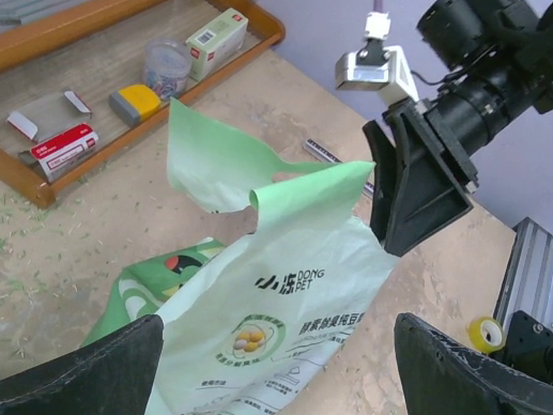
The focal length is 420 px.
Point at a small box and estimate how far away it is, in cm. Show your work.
Position in the image: (220, 37)
Edge pixels: (203, 28), (227, 59)
Span in pixels = √((227 - 203)² + (59 - 28)²) = 39 px
Actual span ≈ 5.5 cm
Depth = focal length · actual span / span in pixels = 420 · 5.5 / 39 = 59.2 cm
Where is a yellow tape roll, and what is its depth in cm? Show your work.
Position in the image: (486, 334)
Edge pixels: (480, 319), (493, 351)
Span in pixels = √((493 - 480)² + (351 - 319)²) = 35 px
Actual span ≈ 4.5 cm
Depth = focal length · actual span / span in pixels = 420 · 4.5 / 35 = 54.0 cm
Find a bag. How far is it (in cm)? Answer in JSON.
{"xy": [260, 310], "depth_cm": 26.0}
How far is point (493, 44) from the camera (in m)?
0.34
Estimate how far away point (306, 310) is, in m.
0.28
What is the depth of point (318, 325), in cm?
30.5
